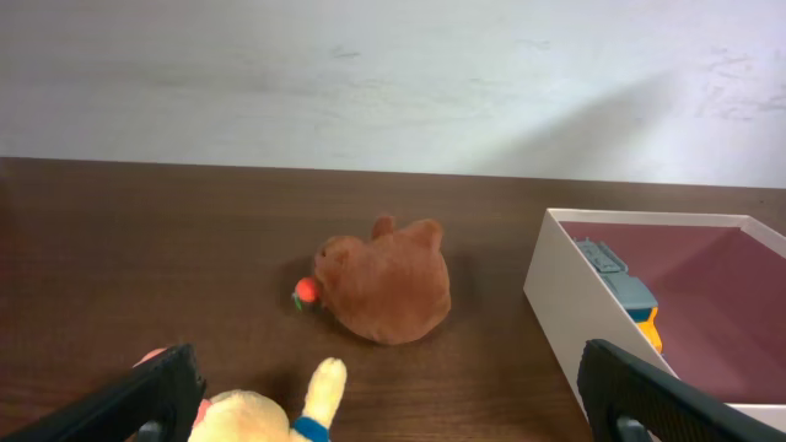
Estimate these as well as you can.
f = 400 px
Prompt: In pixel coordinates with the origin at the top-left and y increasing downward, which has the larger y value: the yellow plush toy at <243, 416> or the brown plush animal at <381, 275>?
Response: the yellow plush toy

Prompt: If the photo is trimmed a little at a time from the top, which of the yellow plush toy at <243, 416> or the brown plush animal at <381, 275> gets cut off first?
Response: the brown plush animal

Prompt: If they were matching objects, which would take up fewer pixels in this wrist-camera shot, the brown plush animal at <381, 275> or the yellow plush toy at <243, 416>?
Response: the brown plush animal

Prompt: If the rule is 'grab the brown plush animal at <381, 275> unless it is farther from the camera than the yellow plush toy at <243, 416>', should the brown plush animal at <381, 275> be grabbed?
Response: no

